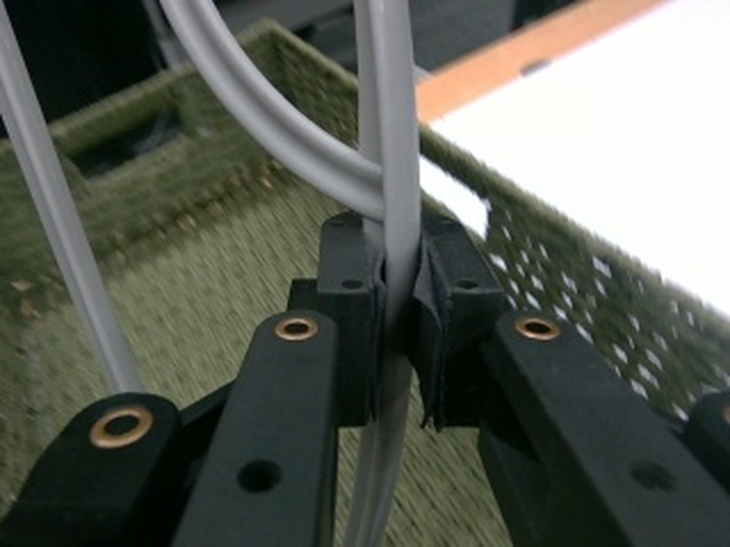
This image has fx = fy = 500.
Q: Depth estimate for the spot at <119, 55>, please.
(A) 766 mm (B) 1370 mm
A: (B) 1370 mm
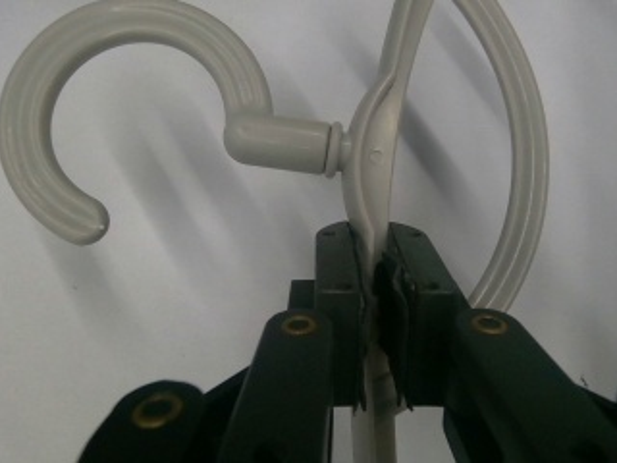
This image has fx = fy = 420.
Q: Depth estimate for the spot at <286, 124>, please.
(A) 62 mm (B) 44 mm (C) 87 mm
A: (C) 87 mm
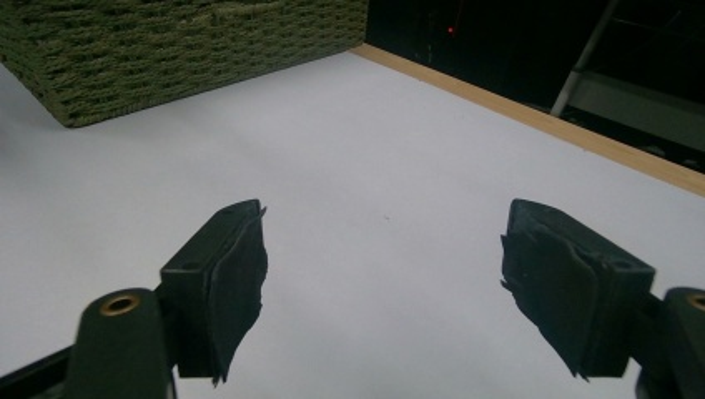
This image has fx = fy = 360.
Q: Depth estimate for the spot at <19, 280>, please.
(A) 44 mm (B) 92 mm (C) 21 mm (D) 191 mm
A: (D) 191 mm
